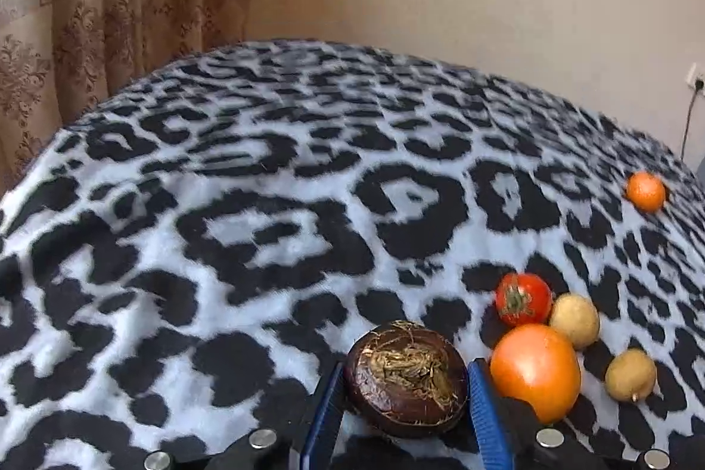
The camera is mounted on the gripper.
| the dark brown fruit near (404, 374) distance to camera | 4.4 in. |
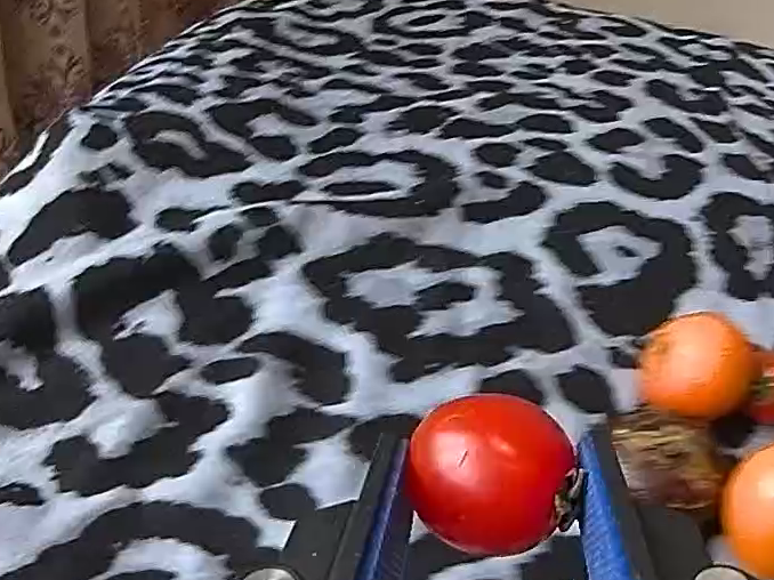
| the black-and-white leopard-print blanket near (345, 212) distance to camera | 10.6 in. |
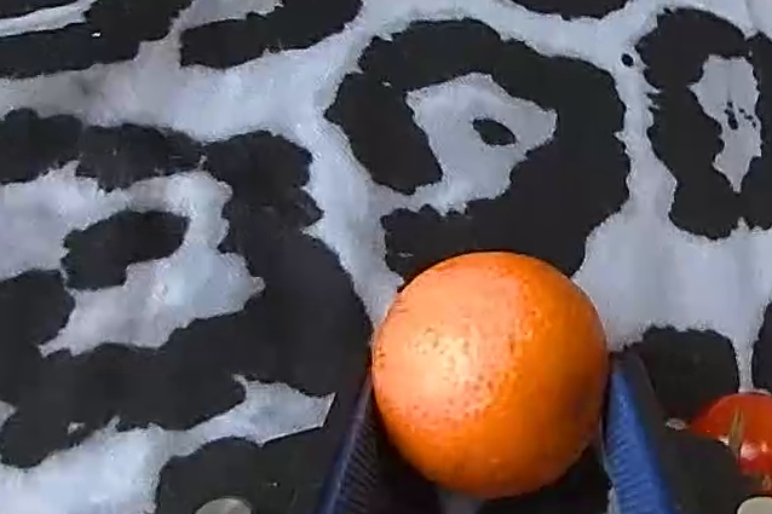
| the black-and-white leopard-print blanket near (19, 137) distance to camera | 5.0 in. |
